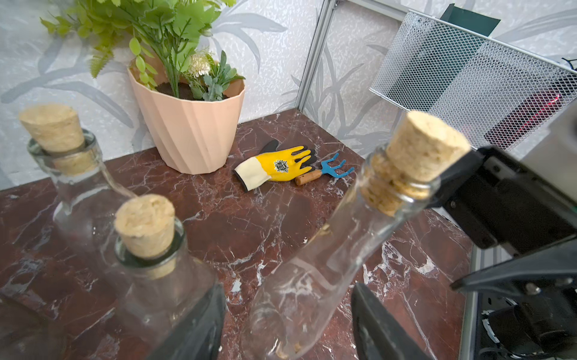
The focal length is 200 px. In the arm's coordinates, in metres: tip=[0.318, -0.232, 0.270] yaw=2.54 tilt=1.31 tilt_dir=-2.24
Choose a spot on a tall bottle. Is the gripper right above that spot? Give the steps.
Tall bottle: at (65, 151)
Spot straight below the gripper: below the picture
Gap right in the picture: about -0.135 m
Gap up in the picture: about 0.063 m
Picture right, in the arm's axes = (cos(yaw), sin(yaw)) = (cos(2.54), sin(2.54)) = (-0.824, 0.566)
Picture up, in the arm's axes = (-sin(yaw), cos(yaw)) = (-0.566, -0.824)
Move = gap right * picture right + gap up * picture up = -0.135 * (-0.824, 0.566) + 0.063 * (-0.566, -0.824) = (0.076, -0.128) m
Target = tip + move = (0.318, -0.232) + (0.076, -0.128) = (0.394, -0.360) m
Length of the move = sqrt(0.076^2 + (-0.128)^2) = 0.149 m
Lined up (within 0.02 m)? 0.149 >= 0.02, so no
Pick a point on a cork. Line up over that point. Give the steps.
Cork: at (51, 121)
Spot straight below the gripper: below the picture
Gap right in the picture: about -0.135 m
Gap up in the picture: about 0.064 m
Picture right, in the arm's axes = (cos(yaw), sin(yaw)) = (cos(2.54), sin(2.54)) = (-0.824, 0.566)
Picture up, in the arm's axes = (-sin(yaw), cos(yaw)) = (-0.566, -0.824)
Move = gap right * picture right + gap up * picture up = -0.135 * (-0.824, 0.566) + 0.064 * (-0.566, -0.824) = (0.075, -0.129) m
Target = tip + move = (0.318, -0.232) + (0.075, -0.129) = (0.393, -0.361) m
Length of the move = sqrt(0.075^2 + (-0.129)^2) = 0.149 m
Lined up to begin with (within 0.02 m)? 0.149 >= 0.02, so no
